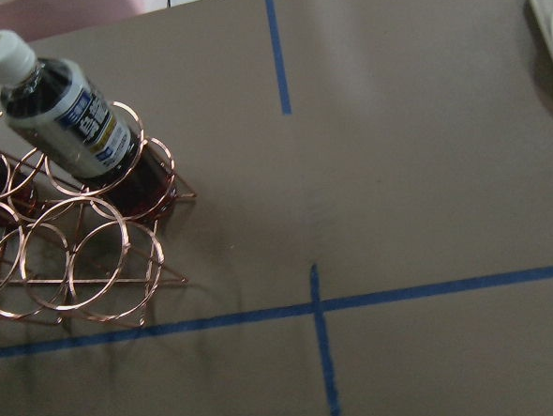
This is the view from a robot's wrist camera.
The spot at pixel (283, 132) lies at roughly 45.6 cm from the camera.
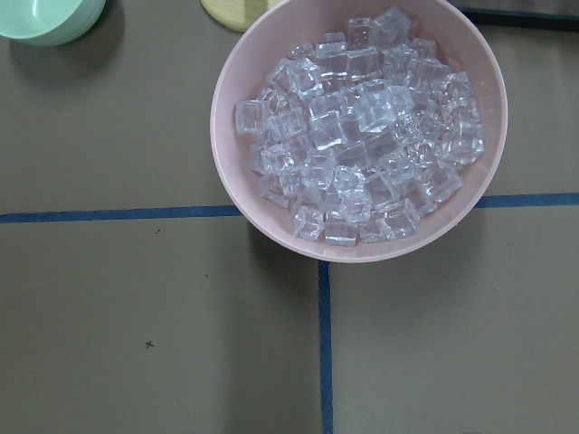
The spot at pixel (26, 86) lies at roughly 44.1 cm from the camera.
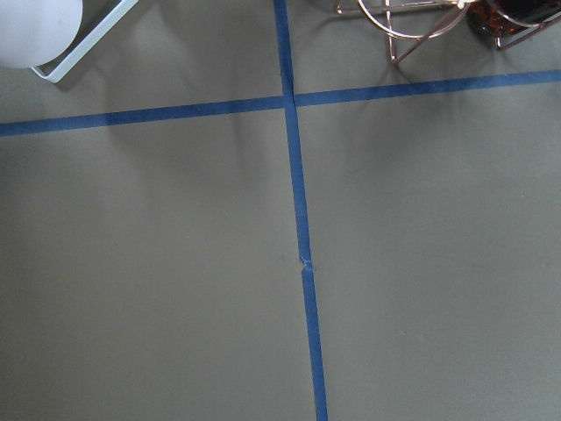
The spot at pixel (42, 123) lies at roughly 32.2 cm from the camera.
